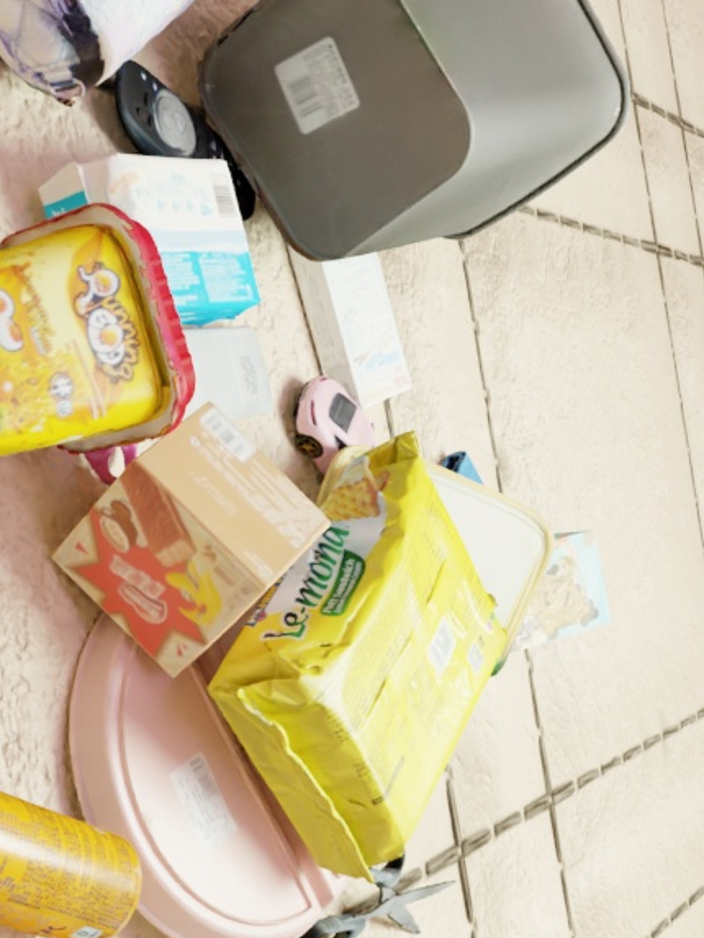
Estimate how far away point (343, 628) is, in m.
0.850
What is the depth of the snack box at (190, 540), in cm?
79.2
